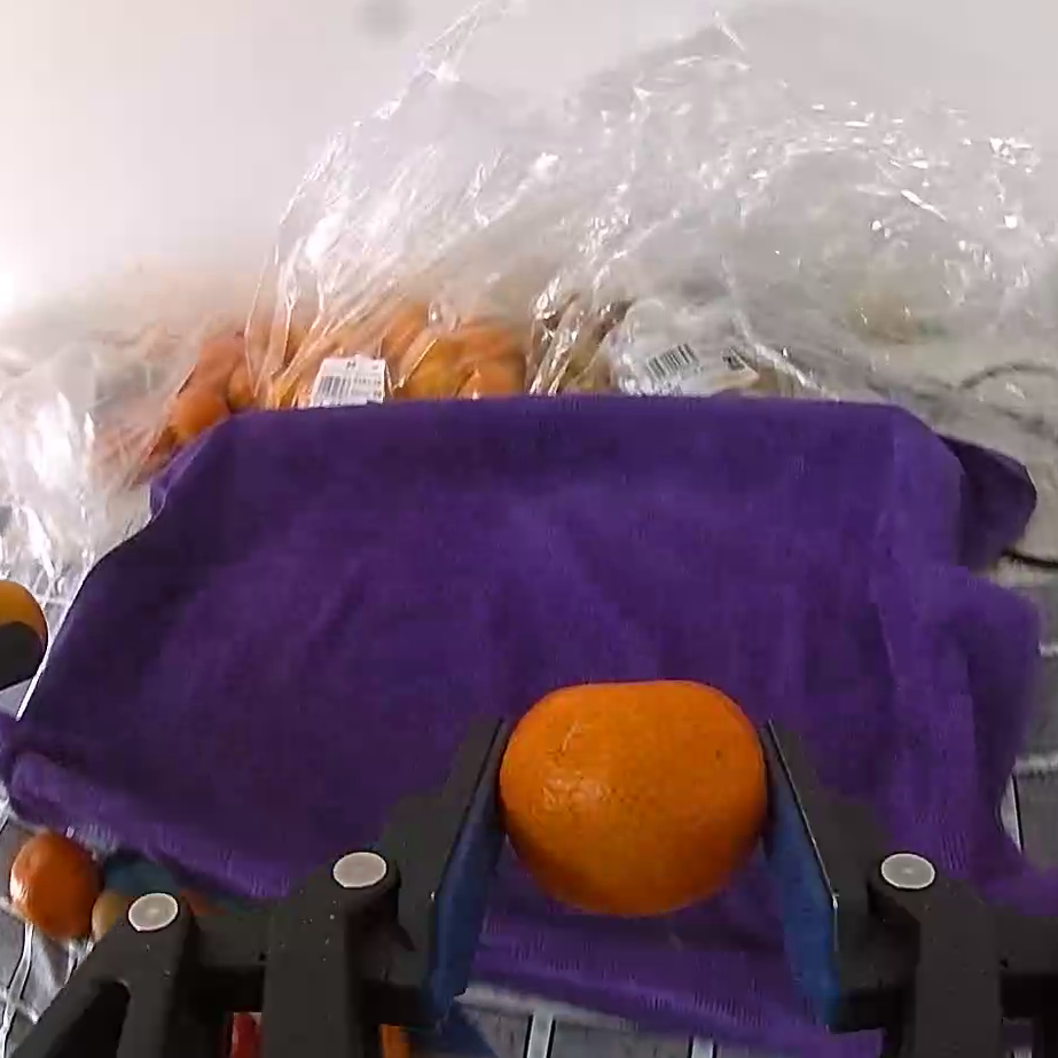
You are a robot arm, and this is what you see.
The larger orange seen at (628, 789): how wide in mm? 38
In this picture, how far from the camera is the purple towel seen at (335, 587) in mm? 271
